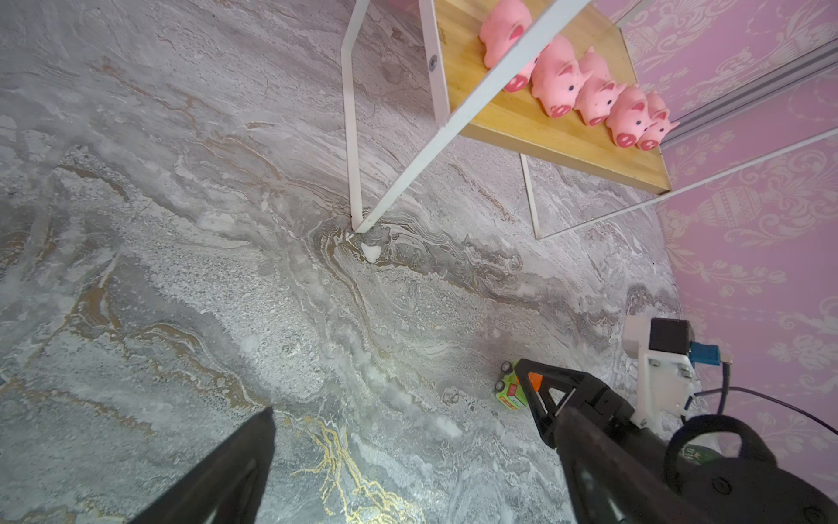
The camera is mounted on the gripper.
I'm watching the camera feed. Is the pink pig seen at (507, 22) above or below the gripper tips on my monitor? above
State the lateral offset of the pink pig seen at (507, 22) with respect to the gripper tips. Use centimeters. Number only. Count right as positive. +5.2
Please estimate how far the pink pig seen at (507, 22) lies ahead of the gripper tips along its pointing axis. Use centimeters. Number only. 14.1
